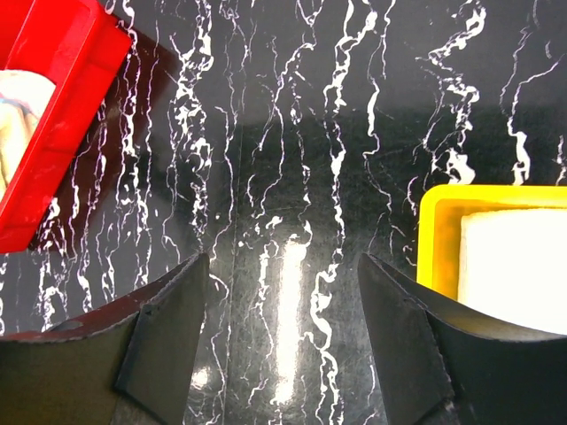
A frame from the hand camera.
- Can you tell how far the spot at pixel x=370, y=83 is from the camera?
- 0.381m.
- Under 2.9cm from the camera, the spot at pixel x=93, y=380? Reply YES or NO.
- NO.
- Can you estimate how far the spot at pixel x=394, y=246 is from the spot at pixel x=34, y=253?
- 0.590m.
